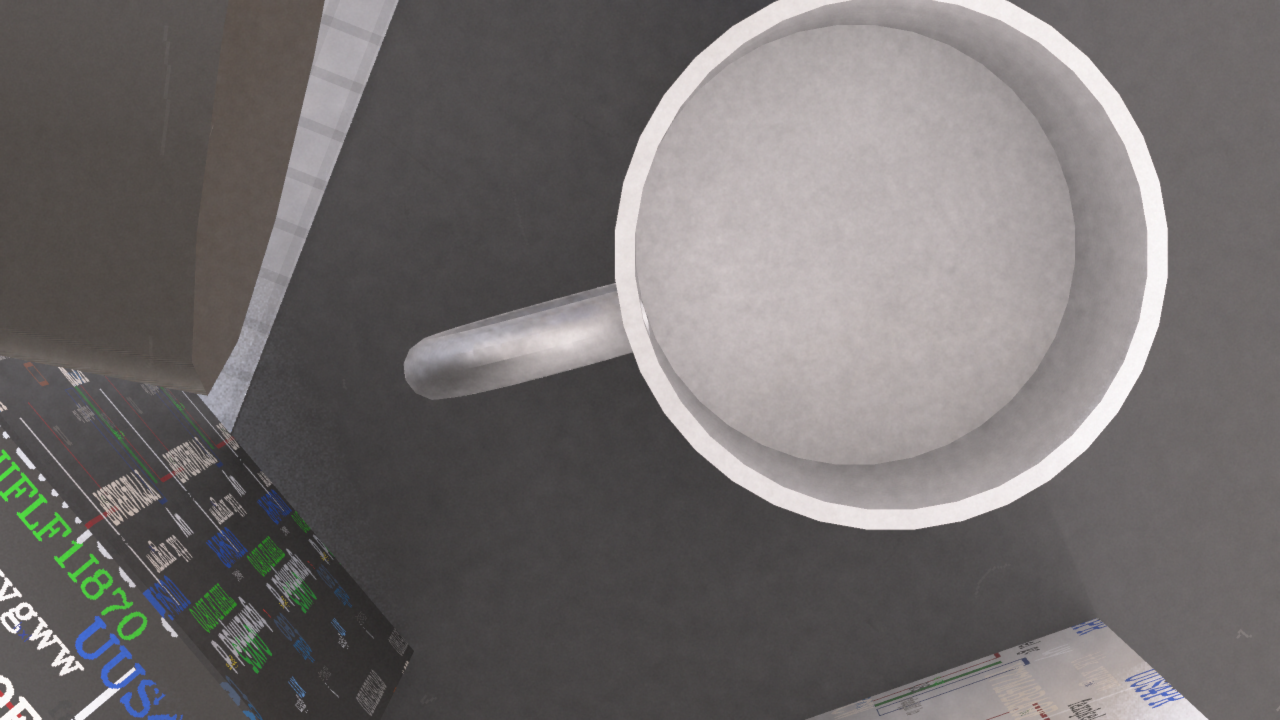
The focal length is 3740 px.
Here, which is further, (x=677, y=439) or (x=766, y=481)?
(x=677, y=439)

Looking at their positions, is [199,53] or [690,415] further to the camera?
[690,415]

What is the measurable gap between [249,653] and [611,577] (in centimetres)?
15.0

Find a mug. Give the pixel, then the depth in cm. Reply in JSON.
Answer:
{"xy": [868, 262], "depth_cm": 65.2}

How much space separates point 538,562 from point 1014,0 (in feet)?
0.423

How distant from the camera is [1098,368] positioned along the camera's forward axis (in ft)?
1.907

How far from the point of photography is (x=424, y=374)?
585 millimetres

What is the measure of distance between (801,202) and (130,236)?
35.5cm

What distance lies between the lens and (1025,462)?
570mm

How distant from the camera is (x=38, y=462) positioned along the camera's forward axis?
48.6cm

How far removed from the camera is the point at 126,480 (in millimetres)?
531

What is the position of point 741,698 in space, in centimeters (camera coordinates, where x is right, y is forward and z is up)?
(1.8, 66.0, -6.0)

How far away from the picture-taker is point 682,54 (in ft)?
2.147

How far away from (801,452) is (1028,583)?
47mm

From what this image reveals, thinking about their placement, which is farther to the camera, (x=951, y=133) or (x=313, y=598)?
(x=951, y=133)

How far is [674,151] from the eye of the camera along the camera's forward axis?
0.651 m

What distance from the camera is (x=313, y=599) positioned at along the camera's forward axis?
1.971ft

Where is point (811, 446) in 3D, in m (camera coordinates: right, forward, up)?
(0.030, 0.653, -0.015)
